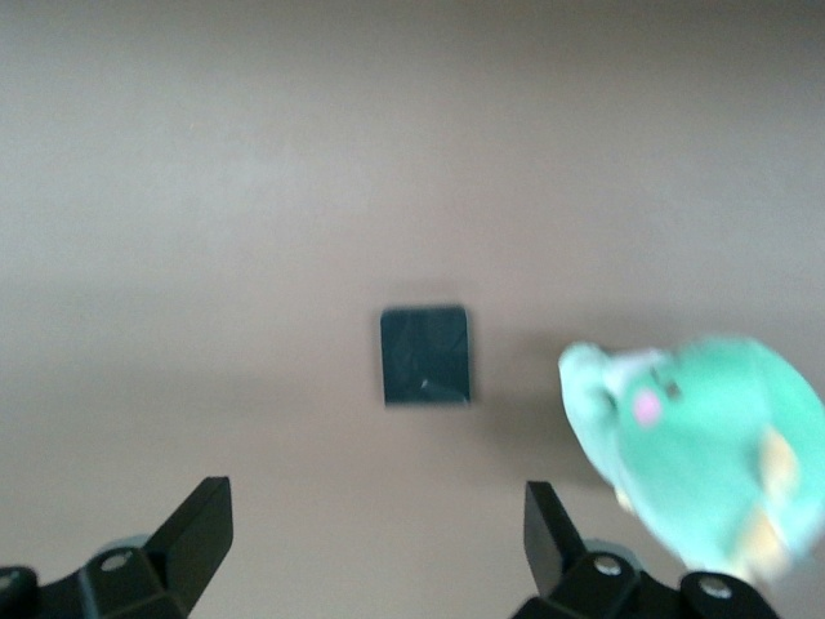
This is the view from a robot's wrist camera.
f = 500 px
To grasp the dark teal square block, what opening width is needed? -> ~7.2 centimetres.
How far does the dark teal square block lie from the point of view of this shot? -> ~42.1 centimetres.
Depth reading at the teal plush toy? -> ~24.8 centimetres.
